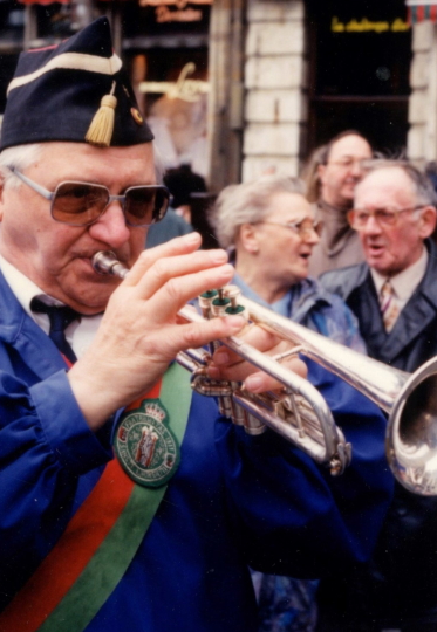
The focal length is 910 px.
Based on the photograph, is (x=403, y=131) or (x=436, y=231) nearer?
(x=436, y=231)

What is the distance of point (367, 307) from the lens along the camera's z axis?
3.82 meters

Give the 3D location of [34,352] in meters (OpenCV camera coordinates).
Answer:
(-0.38, 0.08, 1.91)

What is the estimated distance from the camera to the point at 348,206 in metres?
4.98

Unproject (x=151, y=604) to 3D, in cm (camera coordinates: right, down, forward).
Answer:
(-14, 59, 185)

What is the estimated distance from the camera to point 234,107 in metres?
10.7

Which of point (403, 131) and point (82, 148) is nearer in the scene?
point (82, 148)

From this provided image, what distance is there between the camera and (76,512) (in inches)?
73.5

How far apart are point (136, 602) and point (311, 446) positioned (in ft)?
1.55

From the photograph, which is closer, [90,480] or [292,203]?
[90,480]

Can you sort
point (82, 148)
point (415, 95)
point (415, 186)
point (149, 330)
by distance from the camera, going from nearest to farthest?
1. point (149, 330)
2. point (82, 148)
3. point (415, 186)
4. point (415, 95)

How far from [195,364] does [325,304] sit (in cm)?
192

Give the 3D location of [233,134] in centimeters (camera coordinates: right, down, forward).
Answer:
(18, -215, 1084)

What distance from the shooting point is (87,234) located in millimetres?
2050

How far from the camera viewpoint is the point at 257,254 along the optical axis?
4000 millimetres

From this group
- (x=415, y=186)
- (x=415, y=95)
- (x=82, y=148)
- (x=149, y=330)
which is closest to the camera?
(x=149, y=330)

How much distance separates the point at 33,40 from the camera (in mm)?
11866

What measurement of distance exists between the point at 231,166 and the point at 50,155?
353 inches

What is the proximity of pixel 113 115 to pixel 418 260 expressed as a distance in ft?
6.68

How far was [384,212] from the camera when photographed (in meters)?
3.88

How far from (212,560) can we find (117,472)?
0.93 feet

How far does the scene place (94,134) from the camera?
6.53 feet

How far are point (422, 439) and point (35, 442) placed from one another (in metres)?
0.79
